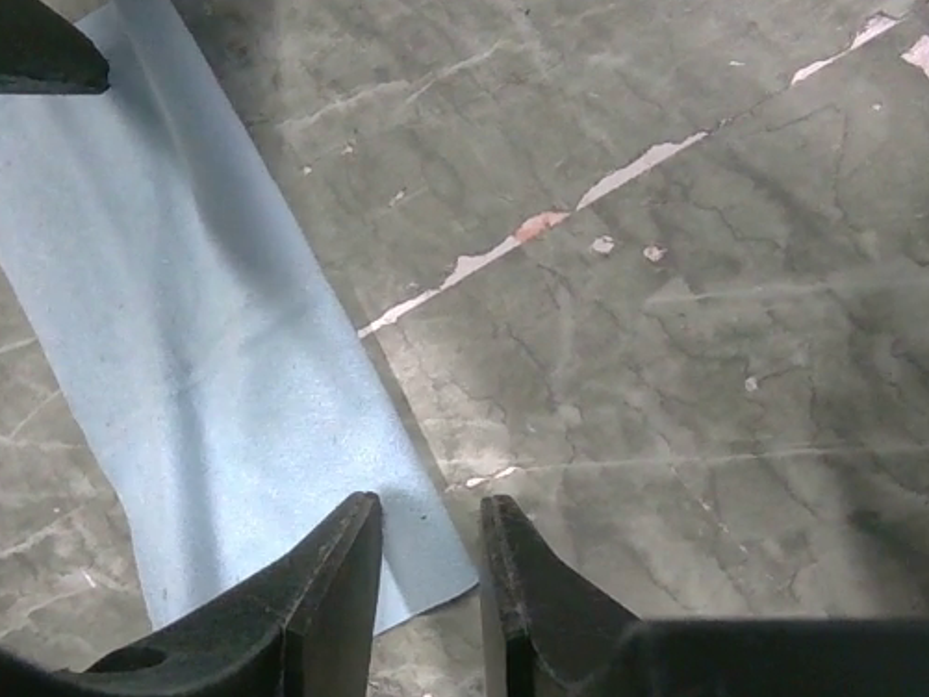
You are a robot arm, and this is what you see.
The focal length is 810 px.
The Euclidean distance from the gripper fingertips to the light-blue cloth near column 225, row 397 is 2.0 inches.
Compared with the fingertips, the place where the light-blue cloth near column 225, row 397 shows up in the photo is higher.
